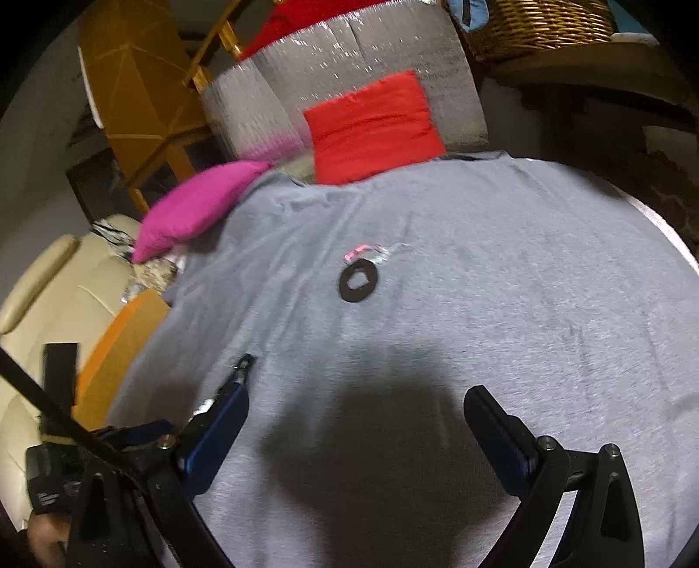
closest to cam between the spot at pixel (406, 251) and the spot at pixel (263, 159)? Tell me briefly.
The spot at pixel (406, 251) is nearer the lens.
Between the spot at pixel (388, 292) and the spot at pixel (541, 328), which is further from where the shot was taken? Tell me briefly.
Probably the spot at pixel (388, 292).
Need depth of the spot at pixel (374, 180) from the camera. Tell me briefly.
22.2in, roughly.
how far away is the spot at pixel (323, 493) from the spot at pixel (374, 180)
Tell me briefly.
Roughly 23.4in.
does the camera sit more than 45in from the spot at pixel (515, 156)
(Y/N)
N.
